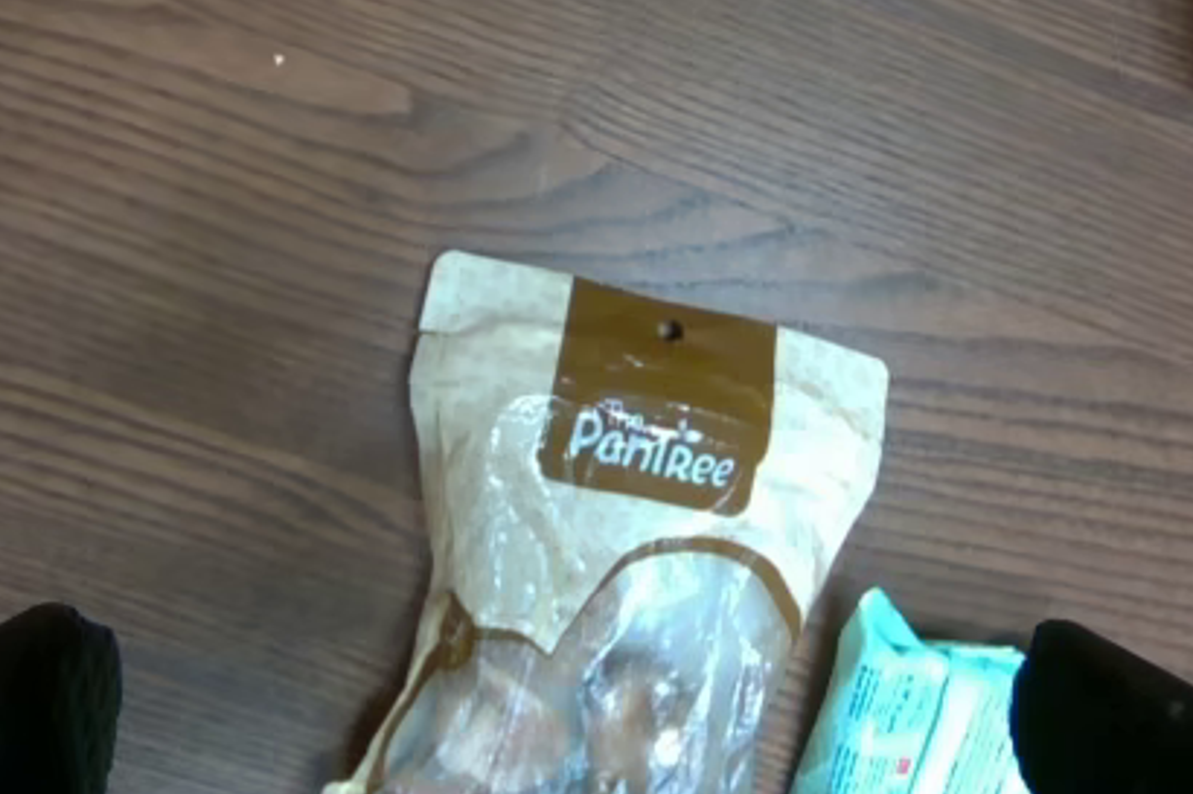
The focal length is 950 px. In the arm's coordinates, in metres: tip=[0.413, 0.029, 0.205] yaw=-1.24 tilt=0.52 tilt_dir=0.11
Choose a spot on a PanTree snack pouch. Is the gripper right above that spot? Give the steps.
PanTree snack pouch: at (653, 431)
Going straight down, the gripper lands at: (476, 474)
Error right in the picture ≈ 0.053 m
Error up in the picture ≈ 0.012 m
Picture right, in the arm's axes = (cos(yaw), sin(yaw)) = (cos(-1.24), sin(-1.24)) = (0.325, -0.946)
Picture up, in the arm's axes = (-sin(yaw), cos(yaw)) = (0.946, 0.325)
Move = error right × picture right + error up × picture up = 0.053 × (0.325, -0.946) + 0.012 × (0.946, 0.325) = (0.029, -0.046) m
Target = tip + move = (0.413, 0.029) + (0.029, -0.046) = (0.442, -0.017) m
Length of the move = √(0.029² + (-0.046)²) = 0.054 m
Lined up (within 0.02 m)? 0.054 ≥ 0.02, so no
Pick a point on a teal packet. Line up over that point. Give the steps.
Teal packet: at (912, 786)
Going straight down, the gripper lands at: (476, 474)
Error right in the picture ≈ 0.134 m
Error up in the picture ≈ -0.097 m
Picture right, in the arm's axes = (cos(yaw), sin(yaw)) = (cos(-1.24), sin(-1.24)) = (0.325, -0.946)
Picture up, in the arm's axes = (-sin(yaw), cos(yaw)) = (0.946, 0.325)
Move = error right × picture right + error up × picture up = 0.134 × (0.325, -0.946) + (-0.097) × (0.946, 0.325) = (-0.048, -0.158) m
Target = tip + move = (0.413, 0.029) + (-0.048, -0.158) = (0.365, -0.129) m
Length of the move = √((-0.048)² + (-0.158)²) = 0.165 m
Lined up before the move (within 0.02 m)? 0.165 ≥ 0.02, so no
